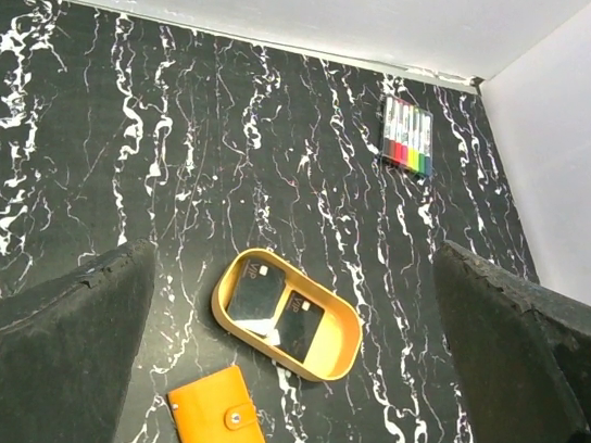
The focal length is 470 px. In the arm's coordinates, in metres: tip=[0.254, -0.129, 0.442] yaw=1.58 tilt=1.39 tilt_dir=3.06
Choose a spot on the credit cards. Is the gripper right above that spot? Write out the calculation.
Credit cards: pixel (258, 298)
Going straight down, the gripper lands at: (112, 384)
Error right in the image ≈ 0.146 m
Error up in the image ≈ 0.103 m
Image right, in the arm's axes = (cos(yaw), sin(yaw)) = (cos(1.58), sin(1.58)) = (-0.009, 1.000)
Image up, in the arm's axes = (-sin(yaw), cos(yaw)) = (-1.000, -0.009)
Move = error right × image right + error up × image up = 0.146 × (-0.009, 1.000) + 0.103 × (-1.000, -0.009) = (-0.104, 0.145) m
Target = tip + move = (0.254, -0.129) + (-0.104, 0.145) = (0.150, 0.016) m
Length of the move = √((-0.104)² + 0.145²) = 0.178 m
Lined up (within 0.02 m)? 0.178 ≥ 0.02, so no
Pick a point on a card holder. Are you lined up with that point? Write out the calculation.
Card holder: pixel (215, 419)
Going straight down, the gripper lands at: (112, 384)
Error right in the image ≈ 0.108 m
Error up in the image ≈ -0.031 m
Image right, in the arm's axes = (cos(yaw), sin(yaw)) = (cos(1.58), sin(1.58)) = (-0.009, 1.000)
Image up, in the arm's axes = (-sin(yaw), cos(yaw)) = (-1.000, -0.009)
Move = error right × image right + error up × image up = 0.108 × (-0.009, 1.000) + (-0.031) × (-1.000, -0.009) = (0.030, 0.108) m
Target = tip + move = (0.254, -0.129) + (0.030, 0.108) = (0.284, -0.021) m
Length of the move = √(0.030² + 0.108²) = 0.112 m
Lined up (within 0.02 m)? 0.112 ≥ 0.02, so no
